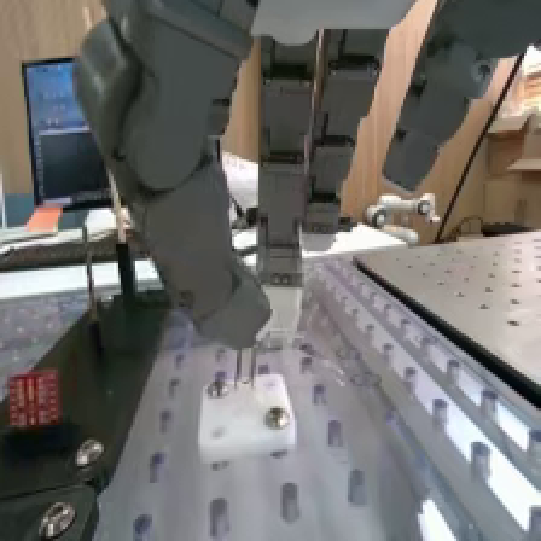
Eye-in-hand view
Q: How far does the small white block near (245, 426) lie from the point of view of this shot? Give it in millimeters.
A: 135 millimeters
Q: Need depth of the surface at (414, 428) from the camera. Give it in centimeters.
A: 13.8 centimeters
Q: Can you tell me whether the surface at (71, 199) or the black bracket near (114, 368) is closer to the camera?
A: The black bracket near (114, 368)
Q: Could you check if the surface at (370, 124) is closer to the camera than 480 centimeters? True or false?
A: True
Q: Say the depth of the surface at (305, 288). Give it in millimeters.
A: 295 millimeters
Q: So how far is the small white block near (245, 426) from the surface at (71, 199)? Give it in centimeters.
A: 99.8 centimeters
